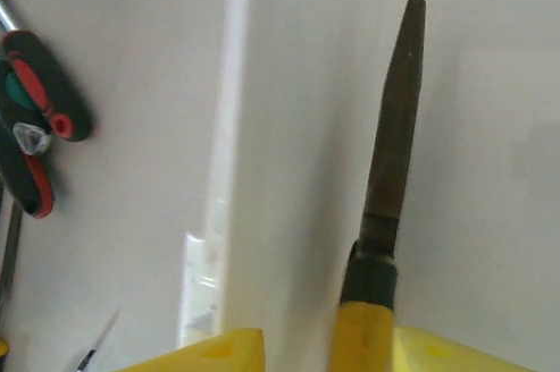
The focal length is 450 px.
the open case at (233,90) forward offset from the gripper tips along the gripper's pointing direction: 1.8 cm
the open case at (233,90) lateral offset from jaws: Left: 1.9 cm
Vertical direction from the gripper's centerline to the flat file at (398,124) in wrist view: Up
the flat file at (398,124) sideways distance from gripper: Right: 1.7 cm
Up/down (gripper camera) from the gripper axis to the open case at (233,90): Up
